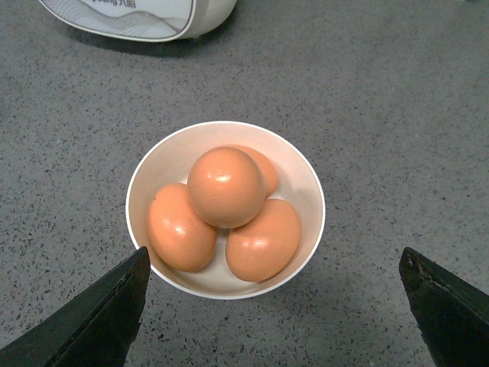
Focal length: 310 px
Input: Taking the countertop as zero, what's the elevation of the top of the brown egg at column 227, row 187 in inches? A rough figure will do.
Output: 3
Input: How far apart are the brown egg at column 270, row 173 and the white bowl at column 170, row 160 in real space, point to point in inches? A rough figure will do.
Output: 3
